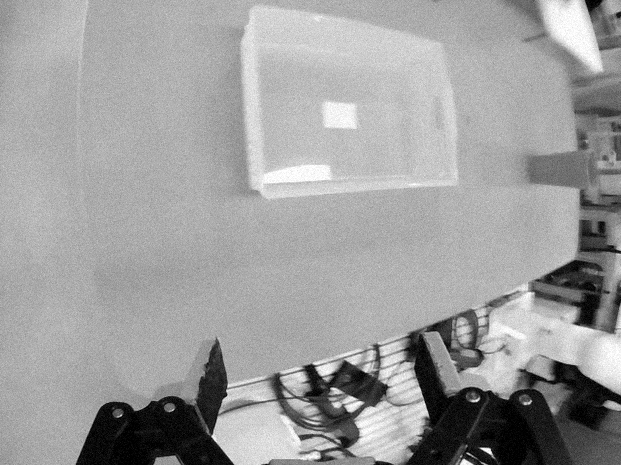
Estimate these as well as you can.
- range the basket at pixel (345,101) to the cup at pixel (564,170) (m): 0.497
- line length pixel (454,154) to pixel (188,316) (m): 0.414
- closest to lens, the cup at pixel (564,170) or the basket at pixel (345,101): basket
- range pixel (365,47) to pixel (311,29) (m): 0.099
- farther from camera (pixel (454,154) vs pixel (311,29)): pixel (454,154)
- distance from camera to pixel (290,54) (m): 0.416
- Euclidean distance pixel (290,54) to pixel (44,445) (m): 0.986
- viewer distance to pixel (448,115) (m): 0.452
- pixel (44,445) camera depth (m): 0.565
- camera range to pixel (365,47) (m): 0.441
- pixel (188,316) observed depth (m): 0.398
